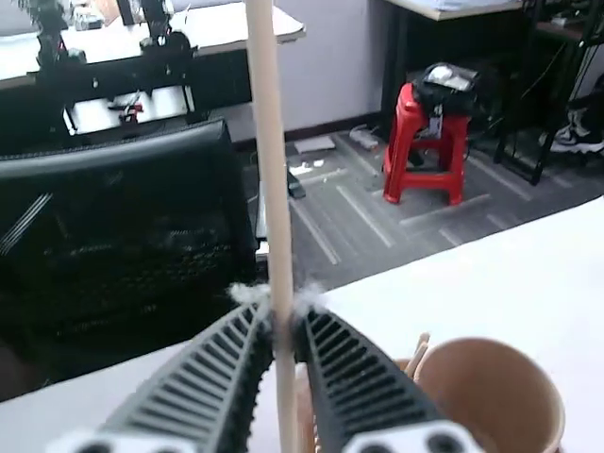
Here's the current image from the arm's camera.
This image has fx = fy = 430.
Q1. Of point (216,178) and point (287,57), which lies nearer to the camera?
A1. point (216,178)

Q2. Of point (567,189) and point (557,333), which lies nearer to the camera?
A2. point (557,333)

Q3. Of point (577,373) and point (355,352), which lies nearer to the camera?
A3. point (355,352)

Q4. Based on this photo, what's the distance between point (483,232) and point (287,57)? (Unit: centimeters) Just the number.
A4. 113.3

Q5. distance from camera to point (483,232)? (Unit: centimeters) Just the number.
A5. 156.9

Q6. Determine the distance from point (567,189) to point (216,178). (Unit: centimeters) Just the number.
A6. 170.3

